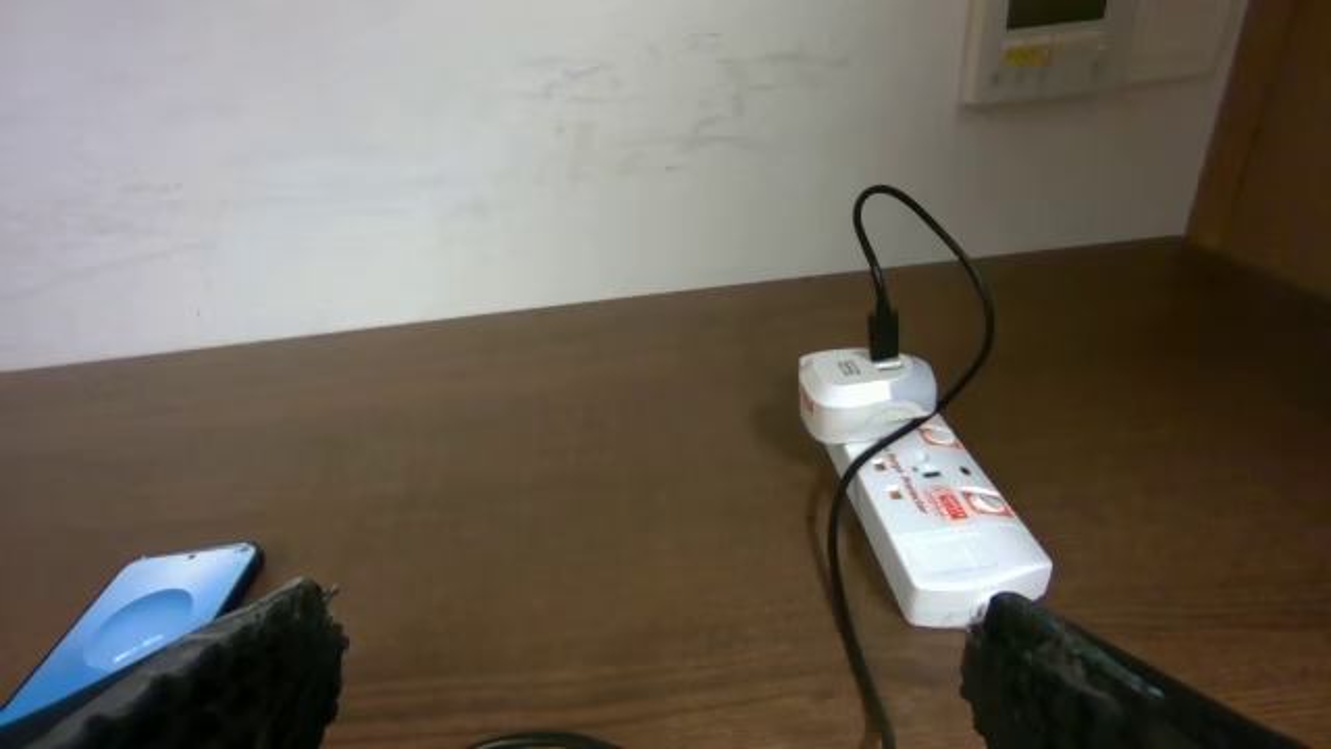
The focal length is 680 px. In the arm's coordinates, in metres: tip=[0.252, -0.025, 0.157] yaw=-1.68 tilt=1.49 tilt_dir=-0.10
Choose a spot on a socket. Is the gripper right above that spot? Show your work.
Socket: pixel (947, 523)
Spot straight below the gripper: below the picture
Offset right in the picture ≈ 0.115 m
Offset up in the picture ≈ 0.168 m
Picture right, in the arm's axes = (cos(yaw), sin(yaw)) = (cos(-1.68), sin(-1.68)) = (-0.109, -0.994)
Picture up, in the arm's axes = (-sin(yaw), cos(yaw)) = (0.994, -0.109)
Move = offset right × picture right + offset up × picture up = 0.115 × (-0.109, -0.994) + 0.168 × (0.994, -0.109) = (0.154, -0.133) m
Target = tip + move = (0.252, -0.025) + (0.154, -0.133) = (0.406, -0.158) m
Length of the move = √(0.154² + (-0.133)²) = 0.203 m
Lined up (within 0.02 m)? 0.203 ≥ 0.02, so no
